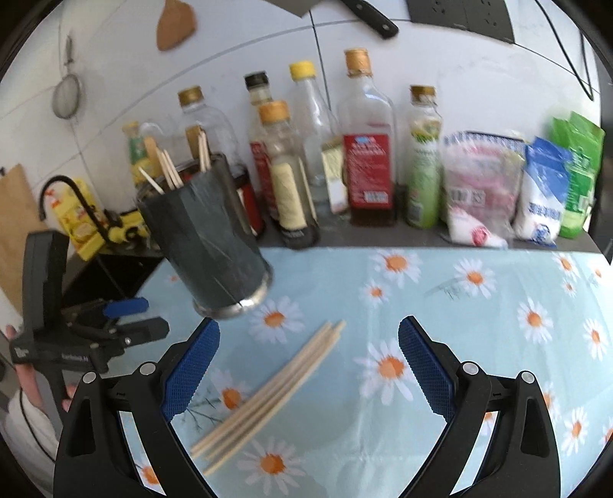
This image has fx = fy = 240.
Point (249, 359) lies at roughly 21.6 cm from the camera.
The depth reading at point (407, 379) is 17.0 cm.
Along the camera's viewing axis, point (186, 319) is 27.1 cm out.
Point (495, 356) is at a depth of 15.6 cm.
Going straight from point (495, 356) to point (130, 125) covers 66.2 cm.
